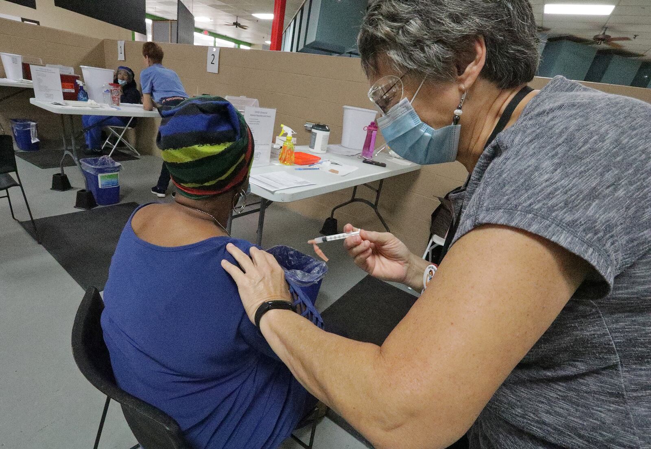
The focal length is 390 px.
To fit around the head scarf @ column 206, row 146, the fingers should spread eight inches.
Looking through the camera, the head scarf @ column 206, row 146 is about thirty-two inches away.
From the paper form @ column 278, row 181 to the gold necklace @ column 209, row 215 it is twenty-four inches.
